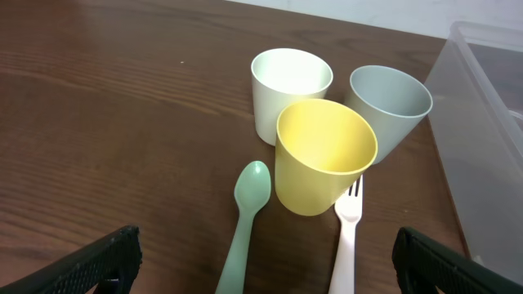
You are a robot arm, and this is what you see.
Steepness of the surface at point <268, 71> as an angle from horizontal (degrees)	78°
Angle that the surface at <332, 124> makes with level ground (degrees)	83°
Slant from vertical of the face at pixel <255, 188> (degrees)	82°
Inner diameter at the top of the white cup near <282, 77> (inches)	2.8 inches
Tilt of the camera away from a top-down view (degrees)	42°
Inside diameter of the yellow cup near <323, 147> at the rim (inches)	2.8 inches
